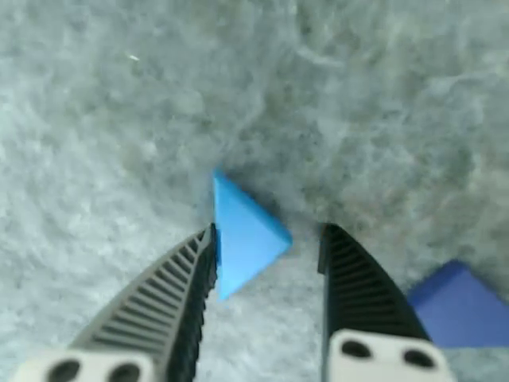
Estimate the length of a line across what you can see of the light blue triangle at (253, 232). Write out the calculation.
True size ≈ 2.4 cm
Endpoints: (217, 234), (289, 231)
Size in pixels = sqrt((289 - 217)^2 + (234 - 231)^2) = 72 px
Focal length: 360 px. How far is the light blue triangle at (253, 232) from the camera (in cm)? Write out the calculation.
Depth = focal length * true size / size in pixels = 360 * 2.4 / 72 = 12.0 cm
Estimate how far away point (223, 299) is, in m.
0.132
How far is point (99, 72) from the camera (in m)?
0.101
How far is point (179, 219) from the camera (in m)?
0.119
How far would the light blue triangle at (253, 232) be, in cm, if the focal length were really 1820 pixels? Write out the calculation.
Depth = focal length * true size / size in pixels = 1820 * 2.4 / 72 = 60.7 cm
